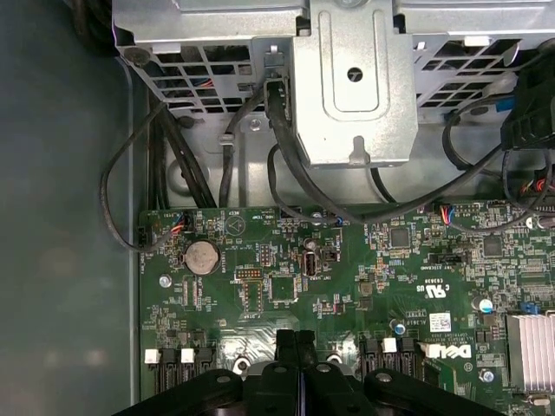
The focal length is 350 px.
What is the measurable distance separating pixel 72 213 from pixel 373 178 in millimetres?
170

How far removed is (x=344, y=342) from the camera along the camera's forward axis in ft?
0.685

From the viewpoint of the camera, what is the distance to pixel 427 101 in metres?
0.215

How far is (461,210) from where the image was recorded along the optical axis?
215 millimetres

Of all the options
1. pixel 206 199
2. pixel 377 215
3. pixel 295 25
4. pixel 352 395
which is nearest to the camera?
pixel 352 395

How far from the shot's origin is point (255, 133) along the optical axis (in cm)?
23.2

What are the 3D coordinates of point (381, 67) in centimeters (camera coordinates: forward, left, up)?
(13.6, -4.2, 5.8)

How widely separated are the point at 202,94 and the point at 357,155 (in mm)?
104

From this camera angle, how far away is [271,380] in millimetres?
103

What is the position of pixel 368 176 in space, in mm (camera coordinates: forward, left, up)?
(229, -62, 24)

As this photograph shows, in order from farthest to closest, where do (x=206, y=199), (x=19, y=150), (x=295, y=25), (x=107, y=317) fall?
(x=206, y=199), (x=107, y=317), (x=295, y=25), (x=19, y=150)

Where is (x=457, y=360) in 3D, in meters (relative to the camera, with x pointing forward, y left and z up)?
(0.208, -0.111, -0.091)

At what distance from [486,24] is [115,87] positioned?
185 mm

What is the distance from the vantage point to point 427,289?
0.693ft

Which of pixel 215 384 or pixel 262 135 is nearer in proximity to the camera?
pixel 215 384

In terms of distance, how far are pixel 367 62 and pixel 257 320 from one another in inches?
6.02

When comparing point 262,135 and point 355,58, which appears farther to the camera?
point 262,135

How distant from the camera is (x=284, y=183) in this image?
229mm

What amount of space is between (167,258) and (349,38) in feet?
0.515

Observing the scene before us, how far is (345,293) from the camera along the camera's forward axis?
21.1 cm

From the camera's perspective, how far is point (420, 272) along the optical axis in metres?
0.212

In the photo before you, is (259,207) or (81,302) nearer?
(81,302)

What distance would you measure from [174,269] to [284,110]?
12.0 cm
